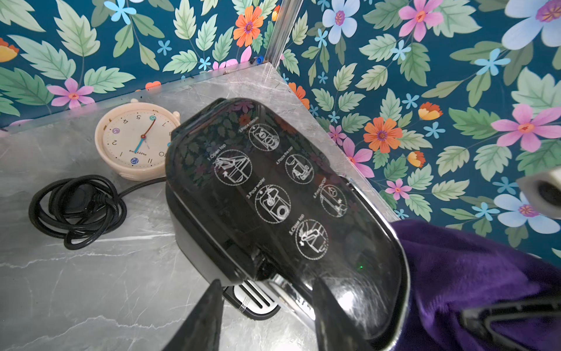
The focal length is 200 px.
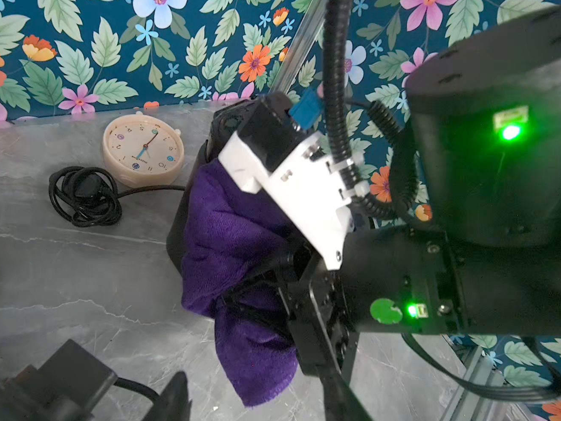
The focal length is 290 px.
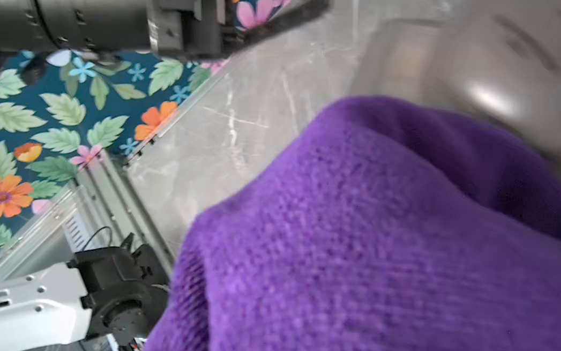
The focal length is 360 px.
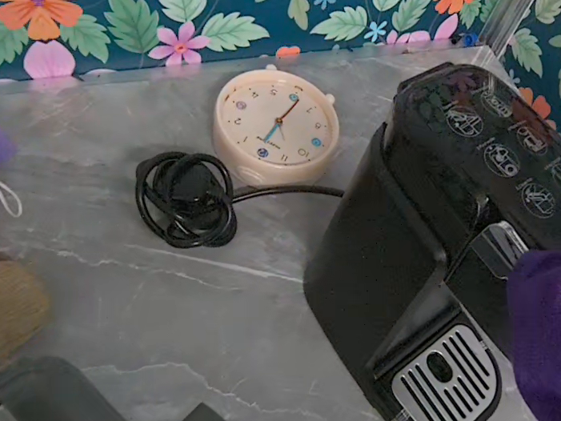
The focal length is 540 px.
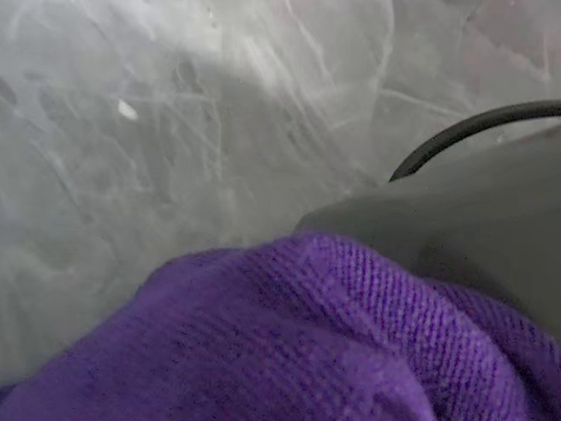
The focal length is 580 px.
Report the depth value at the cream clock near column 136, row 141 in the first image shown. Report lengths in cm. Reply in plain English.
The estimated depth of the cream clock near column 136, row 141 in the first image shown from the camera is 31.9 cm.
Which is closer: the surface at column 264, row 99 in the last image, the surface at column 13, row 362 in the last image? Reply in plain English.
Measured from the camera, the closer of the surface at column 264, row 99 in the last image and the surface at column 13, row 362 in the last image is the surface at column 13, row 362 in the last image.
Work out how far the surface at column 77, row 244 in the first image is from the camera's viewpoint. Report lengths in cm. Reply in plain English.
The z-distance from the camera to the surface at column 77, row 244 in the first image is 24.5 cm.
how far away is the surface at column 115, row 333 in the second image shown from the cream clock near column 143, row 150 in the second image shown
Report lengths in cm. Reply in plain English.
The surface at column 115, row 333 in the second image shown lies at a distance from the cream clock near column 143, row 150 in the second image shown of about 26.4 cm.
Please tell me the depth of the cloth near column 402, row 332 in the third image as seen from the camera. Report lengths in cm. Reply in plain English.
Seen from the camera, the cloth near column 402, row 332 in the third image lies at a depth of 4.9 cm.
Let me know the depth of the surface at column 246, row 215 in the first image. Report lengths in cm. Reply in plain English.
The distance from the camera to the surface at column 246, row 215 in the first image comes out to 11.6 cm.
